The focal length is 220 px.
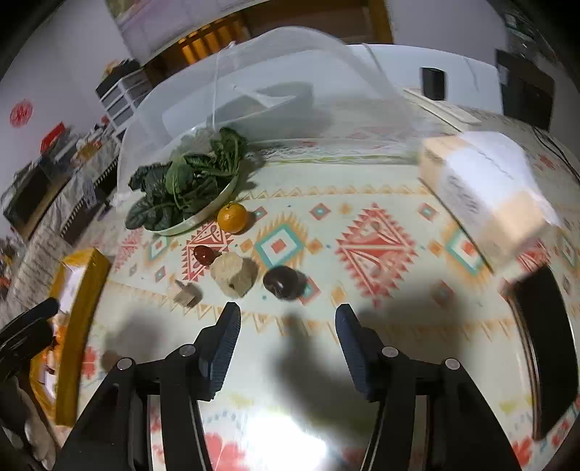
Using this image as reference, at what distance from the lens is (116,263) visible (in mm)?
298

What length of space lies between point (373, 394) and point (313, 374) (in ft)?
0.29

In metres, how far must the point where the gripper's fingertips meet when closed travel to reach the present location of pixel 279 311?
0.05

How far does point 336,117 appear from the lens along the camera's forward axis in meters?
0.25

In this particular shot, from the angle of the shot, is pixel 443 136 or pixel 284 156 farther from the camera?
pixel 284 156

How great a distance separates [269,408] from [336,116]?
0.33 metres

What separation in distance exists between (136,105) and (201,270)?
146.4 centimetres

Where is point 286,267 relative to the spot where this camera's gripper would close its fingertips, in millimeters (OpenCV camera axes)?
(-1, -22, 48)

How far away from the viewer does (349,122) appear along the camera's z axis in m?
0.25

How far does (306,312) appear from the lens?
0.17 m

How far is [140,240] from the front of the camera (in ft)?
1.01

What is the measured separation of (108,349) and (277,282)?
0.25 m

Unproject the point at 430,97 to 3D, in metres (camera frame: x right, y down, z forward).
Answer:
(0.281, -0.299, 0.289)

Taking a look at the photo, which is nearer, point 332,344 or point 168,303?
point 332,344

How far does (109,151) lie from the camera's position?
1.10 metres

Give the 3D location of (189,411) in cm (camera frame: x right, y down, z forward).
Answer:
(-2.8, 4.6, 4.7)

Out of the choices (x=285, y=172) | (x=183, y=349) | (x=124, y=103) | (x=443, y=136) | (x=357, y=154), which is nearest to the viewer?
(x=183, y=349)

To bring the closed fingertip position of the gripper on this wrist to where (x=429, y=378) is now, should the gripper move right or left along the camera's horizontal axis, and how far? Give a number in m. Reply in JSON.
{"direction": "right", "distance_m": 0.051}

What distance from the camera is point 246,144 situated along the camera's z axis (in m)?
0.28

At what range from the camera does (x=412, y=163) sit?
0.23 metres

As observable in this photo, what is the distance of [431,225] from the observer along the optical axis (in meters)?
0.18

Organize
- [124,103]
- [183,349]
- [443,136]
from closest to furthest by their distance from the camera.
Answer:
1. [183,349]
2. [443,136]
3. [124,103]

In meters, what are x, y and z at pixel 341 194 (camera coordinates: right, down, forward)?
(0.060, -0.061, 0.236)

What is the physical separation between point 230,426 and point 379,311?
14.7cm

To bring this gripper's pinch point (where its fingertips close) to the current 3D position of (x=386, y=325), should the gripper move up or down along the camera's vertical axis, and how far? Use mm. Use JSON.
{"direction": "down", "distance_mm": 19}

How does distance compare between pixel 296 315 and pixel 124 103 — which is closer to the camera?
pixel 296 315

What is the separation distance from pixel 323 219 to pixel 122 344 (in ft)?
0.92
